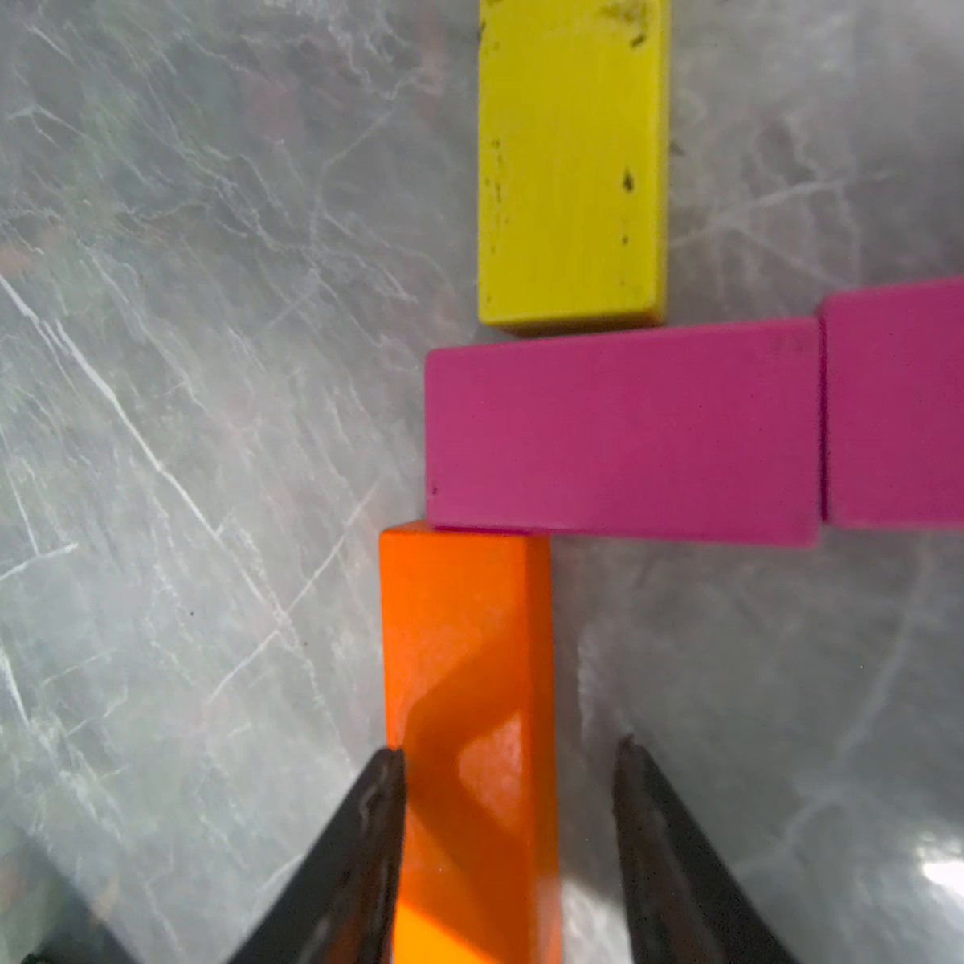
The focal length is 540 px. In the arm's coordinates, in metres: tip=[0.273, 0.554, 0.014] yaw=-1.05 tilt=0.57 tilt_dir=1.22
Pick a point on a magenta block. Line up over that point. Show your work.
Magenta block: pixel (622, 435)
Going straight down, the gripper lands at: (492, 780)
Gap right in the picture: about 0.024 m
Gap up in the picture: about 0.056 m
Picture right, in the arm's axes = (cos(yaw), sin(yaw)) = (cos(-1.05), sin(-1.05)) = (0.498, -0.867)
Picture up, in the arm's axes = (-sin(yaw), cos(yaw)) = (0.867, 0.498)
Move = gap right * picture right + gap up * picture up = 0.024 * (0.498, -0.867) + 0.056 * (0.867, 0.498) = (0.061, 0.007) m
Goal = tip + move = (0.273, 0.554) + (0.061, 0.007) = (0.334, 0.561) m
Distance to move = sqrt(0.061^2 + 0.007^2) = 0.061 m
Already lined up (within 0.02 m)? 0.061 >= 0.02, so no
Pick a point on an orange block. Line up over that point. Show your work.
Orange block: pixel (469, 651)
Going straight down, the gripper lands at: (492, 780)
Gap right in the picture: about 0.002 m
Gap up in the picture: about 0.025 m
Picture right, in the arm's axes = (cos(yaw), sin(yaw)) = (cos(-1.05), sin(-1.05)) = (0.498, -0.867)
Picture up, in the arm's axes = (-sin(yaw), cos(yaw)) = (0.867, 0.498)
Move = gap right * picture right + gap up * picture up = 0.002 * (0.498, -0.867) + 0.025 * (0.867, 0.498) = (0.023, 0.011) m
Goal = tip + move = (0.273, 0.554) + (0.023, 0.011) = (0.296, 0.565) m
Distance to move = sqrt(0.023^2 + 0.011^2) = 0.025 m
Already lined up (within 0.02 m)? 0.025 >= 0.02, so no
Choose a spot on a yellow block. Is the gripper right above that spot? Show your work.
Yellow block: pixel (571, 167)
Going straight down, the gripper lands at: (492, 780)
Gap right in the picture: about 0.016 m
Gap up in the picture: about 0.090 m
Picture right, in the arm's axes = (cos(yaw), sin(yaw)) = (cos(-1.05), sin(-1.05)) = (0.498, -0.867)
Picture up, in the arm's axes = (-sin(yaw), cos(yaw)) = (0.867, 0.498)
Move = gap right * picture right + gap up * picture up = 0.016 * (0.498, -0.867) + 0.090 * (0.867, 0.498) = (0.086, 0.031) m
Goal = tip + move = (0.273, 0.554) + (0.086, 0.031) = (0.359, 0.585) m
Distance to move = sqrt(0.086^2 + 0.031^2) = 0.091 m
Lined up (within 0.02 m)? 0.091 >= 0.02, so no
